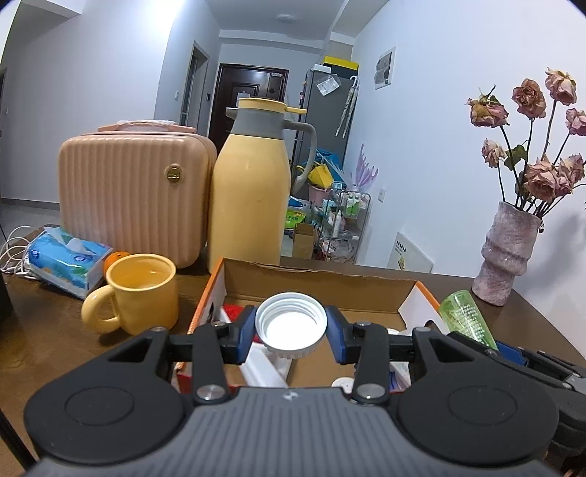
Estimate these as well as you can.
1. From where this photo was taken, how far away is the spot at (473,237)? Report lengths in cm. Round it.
Approximately 91 cm.
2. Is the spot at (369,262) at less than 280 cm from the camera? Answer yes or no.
Yes.
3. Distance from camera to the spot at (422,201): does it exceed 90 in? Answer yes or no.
No.
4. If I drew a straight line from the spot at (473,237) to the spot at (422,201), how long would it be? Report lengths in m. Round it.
Approximately 0.46 m.
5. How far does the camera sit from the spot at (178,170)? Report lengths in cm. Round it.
Approximately 39 cm.
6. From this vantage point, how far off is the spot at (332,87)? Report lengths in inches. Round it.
Approximately 102 in.
